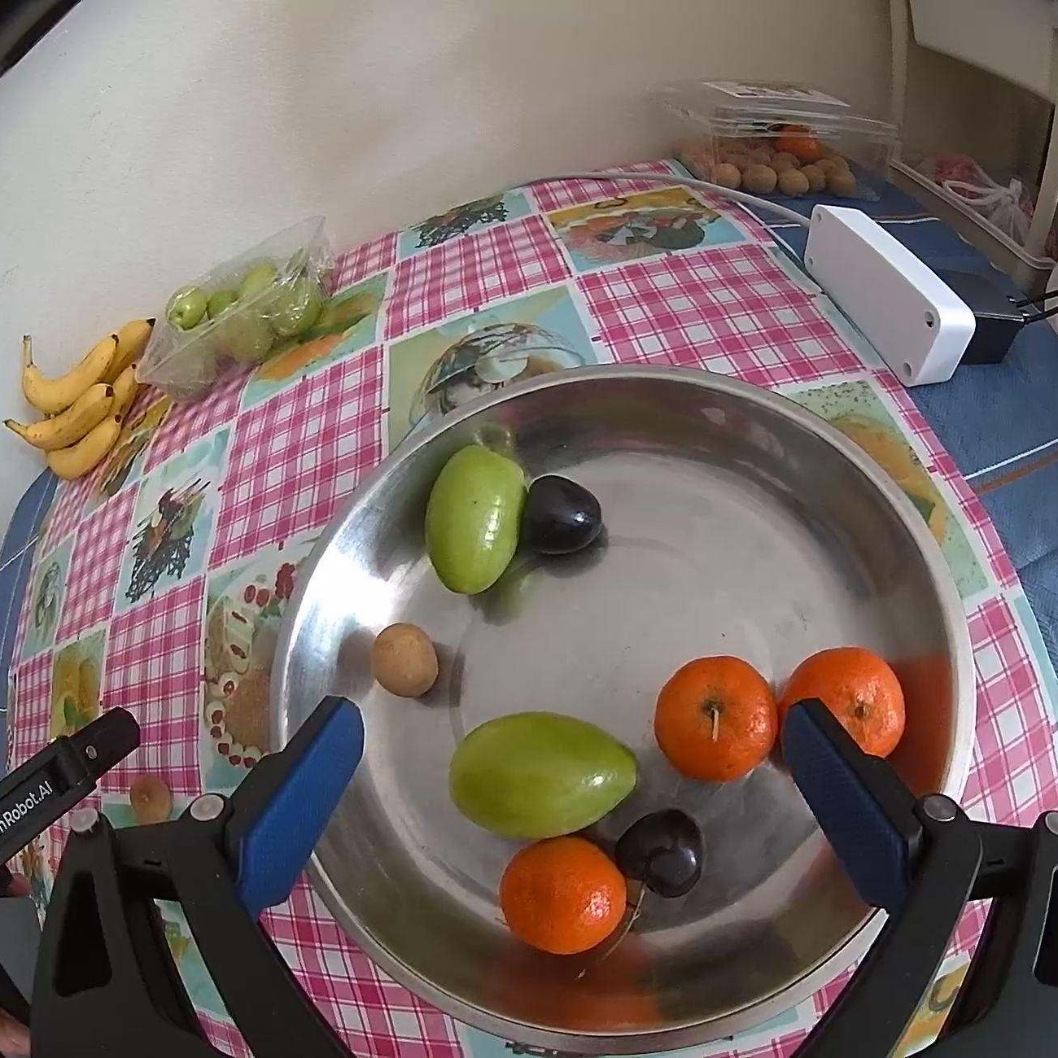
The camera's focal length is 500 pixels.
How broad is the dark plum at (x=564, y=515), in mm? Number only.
29
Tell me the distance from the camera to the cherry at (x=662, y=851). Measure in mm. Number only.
120
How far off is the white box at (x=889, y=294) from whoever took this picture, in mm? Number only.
178
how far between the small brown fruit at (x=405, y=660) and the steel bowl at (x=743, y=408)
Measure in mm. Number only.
149
